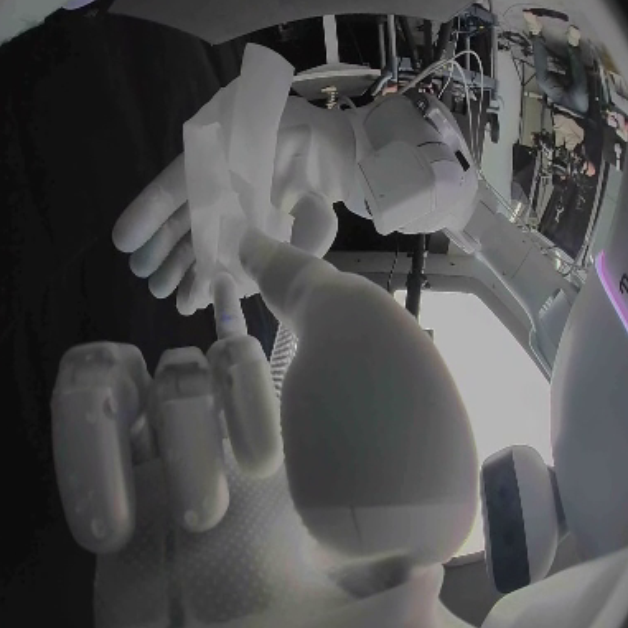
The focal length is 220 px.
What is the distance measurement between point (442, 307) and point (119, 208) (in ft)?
8.814

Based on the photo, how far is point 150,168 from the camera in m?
0.545

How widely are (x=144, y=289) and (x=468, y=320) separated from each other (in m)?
2.689

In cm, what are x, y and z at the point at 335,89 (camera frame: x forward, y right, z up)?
(147.3, 21.7, 145.6)

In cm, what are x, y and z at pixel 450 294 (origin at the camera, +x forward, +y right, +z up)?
(235.9, 161.0, 19.7)

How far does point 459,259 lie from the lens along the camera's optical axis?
266.0 centimetres

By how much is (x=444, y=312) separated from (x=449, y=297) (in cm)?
22.7

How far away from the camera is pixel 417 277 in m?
0.630

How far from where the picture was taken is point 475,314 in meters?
2.128

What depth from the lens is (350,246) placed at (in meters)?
3.120

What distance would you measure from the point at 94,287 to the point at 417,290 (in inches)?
34.91

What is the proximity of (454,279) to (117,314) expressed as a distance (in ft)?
10.031

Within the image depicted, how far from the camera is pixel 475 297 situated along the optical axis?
2265mm

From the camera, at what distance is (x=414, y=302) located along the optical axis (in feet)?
2.012

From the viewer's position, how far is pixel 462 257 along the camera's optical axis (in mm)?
2677

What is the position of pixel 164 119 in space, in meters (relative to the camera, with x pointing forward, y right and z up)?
(0.562, -0.514, 0.574)

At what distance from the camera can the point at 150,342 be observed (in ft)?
1.947

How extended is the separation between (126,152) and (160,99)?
0.248 metres
